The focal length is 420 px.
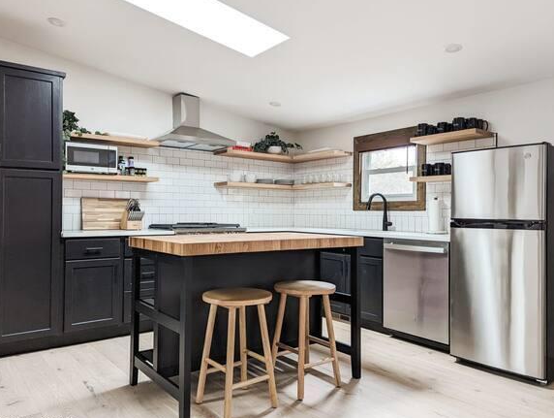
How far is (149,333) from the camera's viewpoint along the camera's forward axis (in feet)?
12.8

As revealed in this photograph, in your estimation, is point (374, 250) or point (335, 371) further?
point (374, 250)

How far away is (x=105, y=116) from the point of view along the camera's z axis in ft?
14.2

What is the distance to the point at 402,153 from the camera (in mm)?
4666

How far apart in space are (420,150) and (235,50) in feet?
6.96

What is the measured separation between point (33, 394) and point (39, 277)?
1077 millimetres

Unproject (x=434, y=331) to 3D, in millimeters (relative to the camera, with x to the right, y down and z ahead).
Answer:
(1261, 979, 3368)

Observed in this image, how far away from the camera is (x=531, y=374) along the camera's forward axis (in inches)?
108

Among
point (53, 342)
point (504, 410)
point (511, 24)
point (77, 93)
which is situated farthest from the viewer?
point (77, 93)

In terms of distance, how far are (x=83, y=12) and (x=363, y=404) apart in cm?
344

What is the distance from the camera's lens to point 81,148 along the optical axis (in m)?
3.89

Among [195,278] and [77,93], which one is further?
[77,93]

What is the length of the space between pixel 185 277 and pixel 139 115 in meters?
3.06

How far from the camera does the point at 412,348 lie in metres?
3.44

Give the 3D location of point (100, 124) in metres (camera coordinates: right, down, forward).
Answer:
(-1.81, -0.86, 4.28)

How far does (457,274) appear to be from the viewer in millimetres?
3112

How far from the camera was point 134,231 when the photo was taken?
4.02 metres

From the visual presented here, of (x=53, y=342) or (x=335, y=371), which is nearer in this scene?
(x=335, y=371)

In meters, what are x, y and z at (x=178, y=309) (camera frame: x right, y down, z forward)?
(-0.60, 0.62, 2.55)

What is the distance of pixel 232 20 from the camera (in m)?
3.48

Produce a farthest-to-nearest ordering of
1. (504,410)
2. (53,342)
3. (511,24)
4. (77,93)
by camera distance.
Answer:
(77,93) > (53,342) > (511,24) > (504,410)

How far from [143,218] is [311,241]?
8.63ft

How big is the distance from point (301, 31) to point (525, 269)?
2338 millimetres
